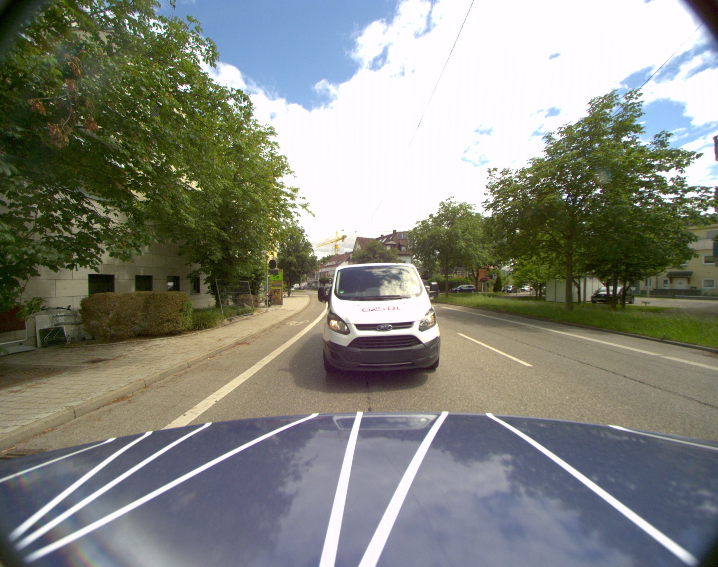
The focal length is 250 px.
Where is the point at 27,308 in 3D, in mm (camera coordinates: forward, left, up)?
(4567, 6026, -408)

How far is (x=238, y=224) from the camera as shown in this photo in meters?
11.4

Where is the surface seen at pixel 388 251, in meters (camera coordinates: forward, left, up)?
(40.96, -4.57, 5.70)

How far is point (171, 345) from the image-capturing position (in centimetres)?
763

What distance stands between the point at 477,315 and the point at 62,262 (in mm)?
14302

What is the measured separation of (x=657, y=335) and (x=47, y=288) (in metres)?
16.8

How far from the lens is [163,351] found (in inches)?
274

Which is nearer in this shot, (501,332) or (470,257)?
(501,332)

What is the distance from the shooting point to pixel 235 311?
13887 millimetres

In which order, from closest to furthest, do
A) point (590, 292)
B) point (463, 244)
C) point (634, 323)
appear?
point (634, 323)
point (463, 244)
point (590, 292)

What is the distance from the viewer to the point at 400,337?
3.60 m

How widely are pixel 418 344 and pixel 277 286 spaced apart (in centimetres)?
1885

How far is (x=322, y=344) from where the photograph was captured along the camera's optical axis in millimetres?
4034

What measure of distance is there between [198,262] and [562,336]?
13619 millimetres

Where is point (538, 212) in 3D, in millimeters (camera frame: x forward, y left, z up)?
(9392, -6642, 2750)

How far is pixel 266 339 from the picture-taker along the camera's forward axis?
854cm

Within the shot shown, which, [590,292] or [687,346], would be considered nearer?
[687,346]

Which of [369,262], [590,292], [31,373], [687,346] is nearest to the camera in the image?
[31,373]

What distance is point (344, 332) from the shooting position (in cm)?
366

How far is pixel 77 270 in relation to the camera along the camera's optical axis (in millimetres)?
4740

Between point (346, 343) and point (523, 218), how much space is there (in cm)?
1008

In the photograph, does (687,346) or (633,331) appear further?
(633,331)

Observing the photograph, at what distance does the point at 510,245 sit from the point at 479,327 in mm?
6563
